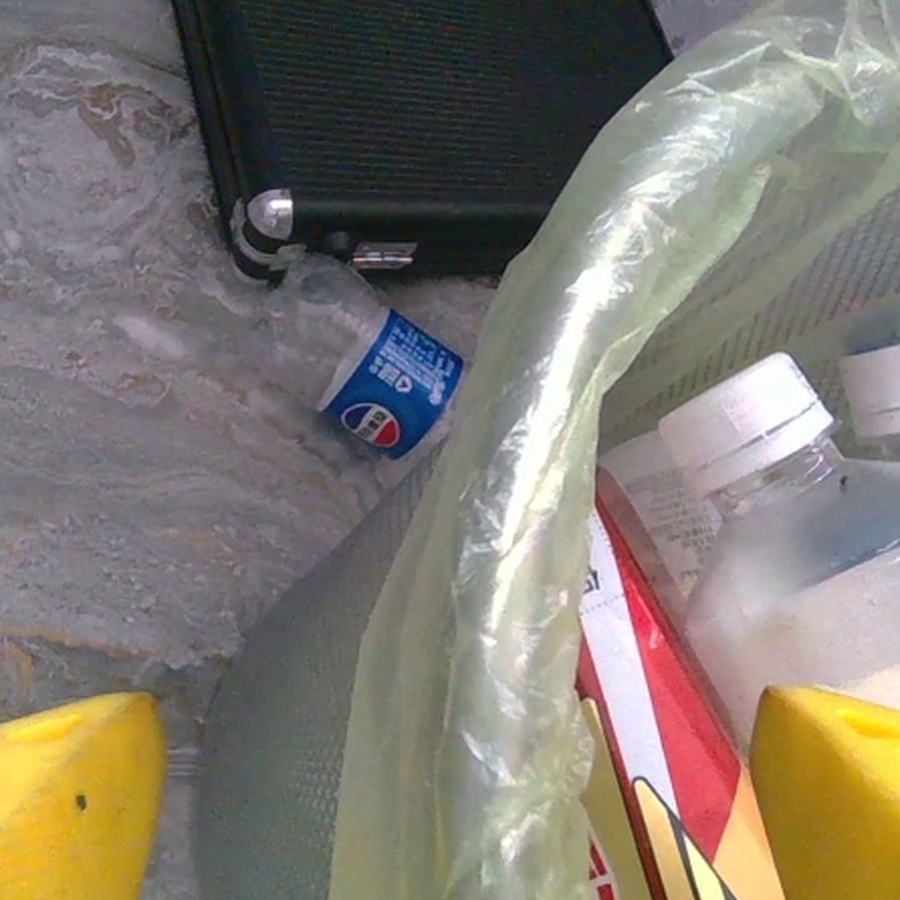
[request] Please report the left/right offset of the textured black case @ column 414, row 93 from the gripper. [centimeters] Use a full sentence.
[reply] To be in line with the textured black case @ column 414, row 93, the fingertips should slide 2cm left.
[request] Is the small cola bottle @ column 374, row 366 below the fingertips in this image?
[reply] No.
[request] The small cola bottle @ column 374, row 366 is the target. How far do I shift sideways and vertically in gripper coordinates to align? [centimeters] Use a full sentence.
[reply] Aligning the claw with the small cola bottle @ column 374, row 366 in the gripper's frame takes 3cm left and 5cm down.
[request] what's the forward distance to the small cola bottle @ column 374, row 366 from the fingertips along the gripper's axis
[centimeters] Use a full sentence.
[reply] In the pointing direction, the distance still to close between the jaws and the small cola bottle @ column 374, row 366 is 25cm.
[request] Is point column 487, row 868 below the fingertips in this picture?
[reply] Yes.
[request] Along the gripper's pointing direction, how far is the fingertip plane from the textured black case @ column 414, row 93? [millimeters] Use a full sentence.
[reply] The along-axis distance from the fingertips to the textured black case @ column 414, row 93 works out to 354mm.
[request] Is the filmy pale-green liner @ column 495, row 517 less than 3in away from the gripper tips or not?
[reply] Yes.
